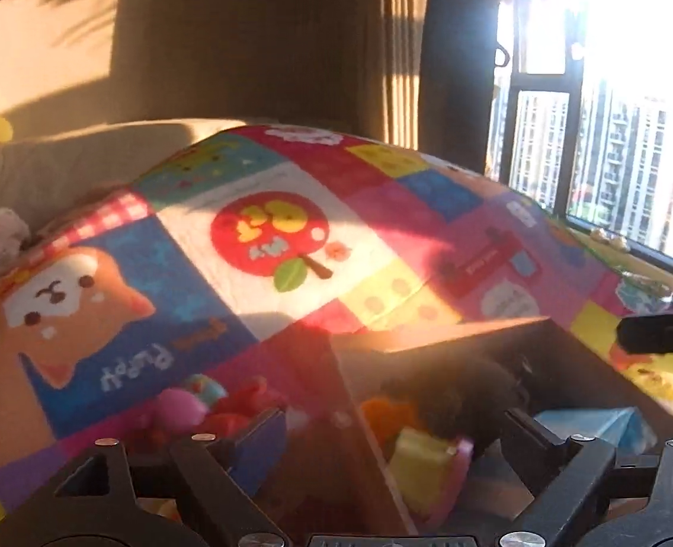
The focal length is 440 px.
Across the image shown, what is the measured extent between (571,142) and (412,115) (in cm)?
208.4

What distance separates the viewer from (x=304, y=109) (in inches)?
51.14

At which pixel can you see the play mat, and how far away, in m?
[247,249], 0.446 m

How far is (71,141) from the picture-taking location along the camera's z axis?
952 mm

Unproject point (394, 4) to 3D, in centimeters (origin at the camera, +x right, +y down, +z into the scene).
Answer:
(11.5, -63.2, 89.4)

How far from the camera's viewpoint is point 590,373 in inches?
11.24

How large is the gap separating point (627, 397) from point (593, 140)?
281.7 cm

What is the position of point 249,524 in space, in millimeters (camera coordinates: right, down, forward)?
(-16, 42, 65)

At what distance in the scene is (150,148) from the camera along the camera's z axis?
1011mm

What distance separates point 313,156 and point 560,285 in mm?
371

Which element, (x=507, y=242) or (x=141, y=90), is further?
(x=141, y=90)

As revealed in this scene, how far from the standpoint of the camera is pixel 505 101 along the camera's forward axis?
3.122 meters

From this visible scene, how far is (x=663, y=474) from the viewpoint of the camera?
6.4cm

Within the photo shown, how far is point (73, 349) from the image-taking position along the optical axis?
301 millimetres

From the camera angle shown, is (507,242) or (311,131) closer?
(507,242)

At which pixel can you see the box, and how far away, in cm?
(467, 331), 33.3 cm

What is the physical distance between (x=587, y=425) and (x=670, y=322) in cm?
9.5

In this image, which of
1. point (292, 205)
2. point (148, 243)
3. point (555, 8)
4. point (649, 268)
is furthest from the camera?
point (555, 8)

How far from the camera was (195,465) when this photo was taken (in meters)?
0.085
